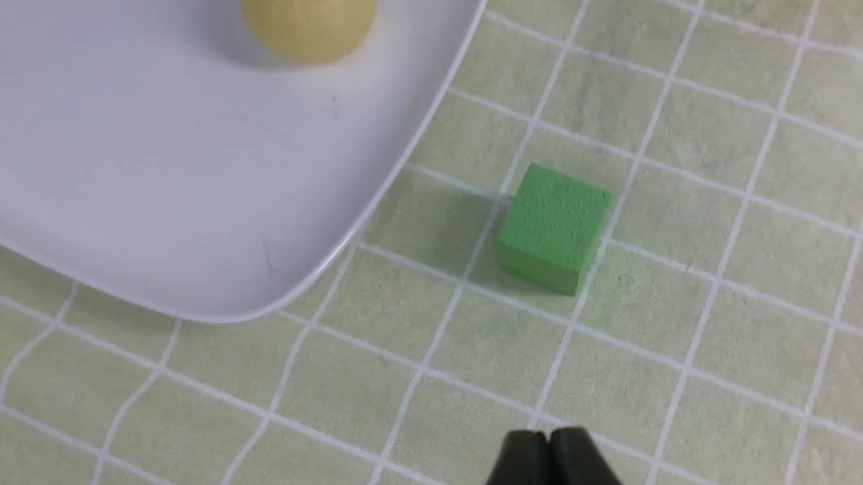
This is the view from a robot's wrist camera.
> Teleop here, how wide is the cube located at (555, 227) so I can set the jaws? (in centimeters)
3.6 centimeters
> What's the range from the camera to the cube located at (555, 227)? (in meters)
0.275 meters
